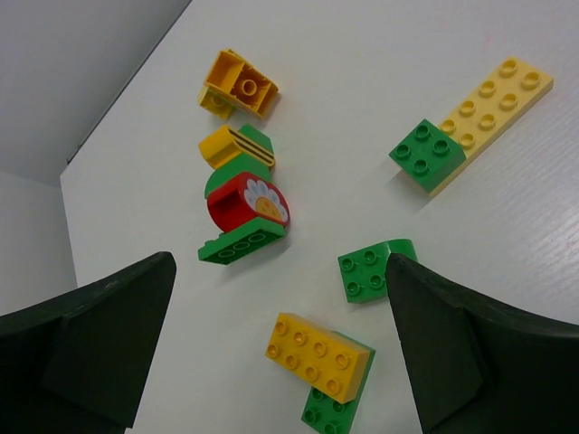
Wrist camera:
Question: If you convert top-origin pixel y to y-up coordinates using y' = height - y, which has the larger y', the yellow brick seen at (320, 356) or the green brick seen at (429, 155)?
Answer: The green brick.

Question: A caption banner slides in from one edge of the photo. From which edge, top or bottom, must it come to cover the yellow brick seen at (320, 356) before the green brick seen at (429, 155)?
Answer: Bottom.

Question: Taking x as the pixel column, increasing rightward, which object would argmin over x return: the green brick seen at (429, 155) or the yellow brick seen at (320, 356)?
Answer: The yellow brick.

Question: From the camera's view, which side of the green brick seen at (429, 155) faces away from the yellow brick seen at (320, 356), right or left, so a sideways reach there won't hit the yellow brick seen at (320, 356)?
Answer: Right.

